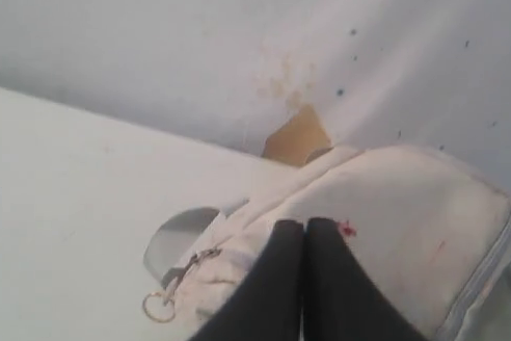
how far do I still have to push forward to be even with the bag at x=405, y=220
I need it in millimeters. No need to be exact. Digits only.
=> 350
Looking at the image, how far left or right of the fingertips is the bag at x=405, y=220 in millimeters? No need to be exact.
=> right 106
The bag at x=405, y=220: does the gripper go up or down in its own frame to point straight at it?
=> down
